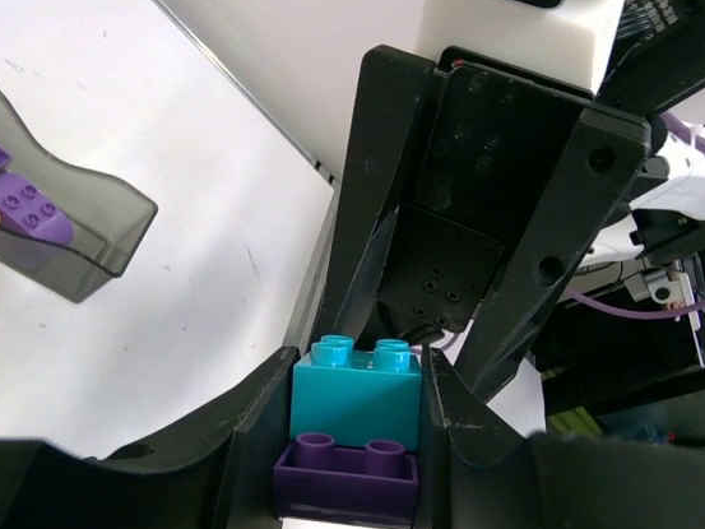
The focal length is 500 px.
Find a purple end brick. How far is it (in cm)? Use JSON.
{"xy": [327, 481], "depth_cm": 10.7}
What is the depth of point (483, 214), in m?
0.173
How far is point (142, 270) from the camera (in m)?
0.438
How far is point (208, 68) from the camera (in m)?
0.620
